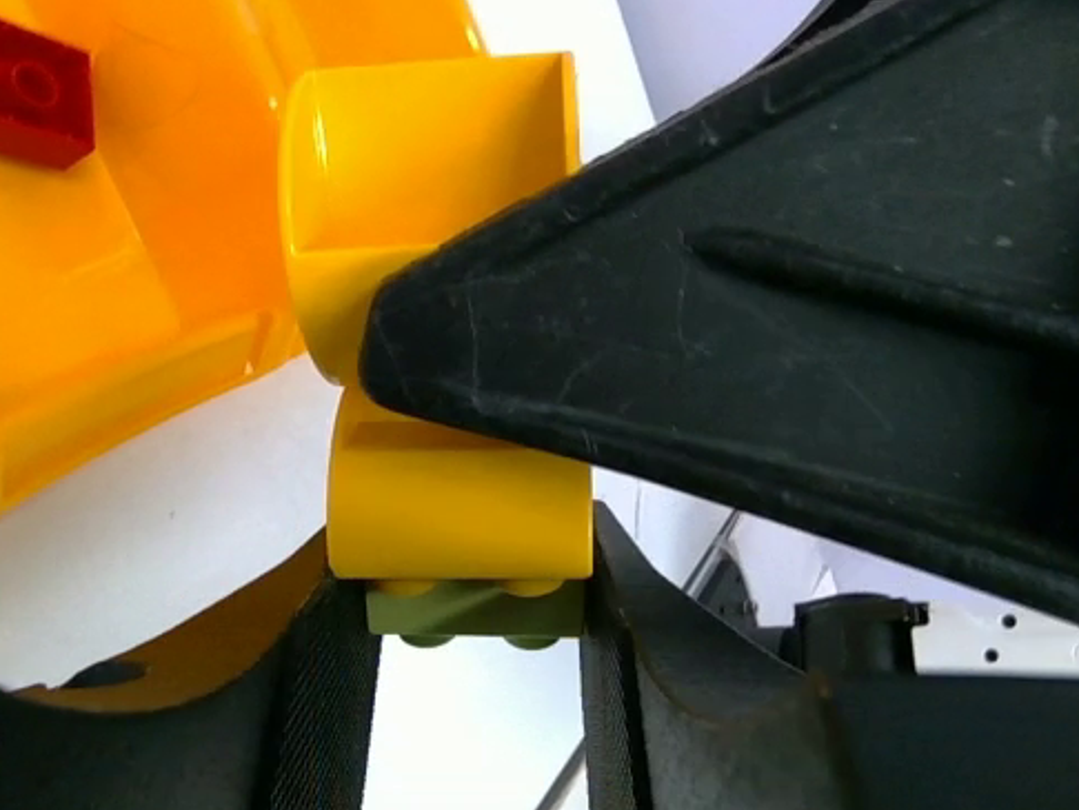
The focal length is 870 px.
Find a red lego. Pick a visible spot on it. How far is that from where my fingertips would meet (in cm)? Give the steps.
Where the fingertips would meet: pixel (480, 513), depth ≈ 14.9 cm
Red lego: pixel (21, 87), depth ≈ 23.8 cm
Ahead = object depth - fingertip depth = 23.8 - 14.9 = 8.9 cm
Right of the fingertips ≈ -13.1 cm
Down from the fingertips ≈ -10.7 cm
Distance = √(ahead² + right² + down²) = √(8.9² + (-13.1)² + (-10.7)²) = 19.1 cm
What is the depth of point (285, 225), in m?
0.09
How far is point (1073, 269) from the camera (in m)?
0.08
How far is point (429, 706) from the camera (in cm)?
35.6
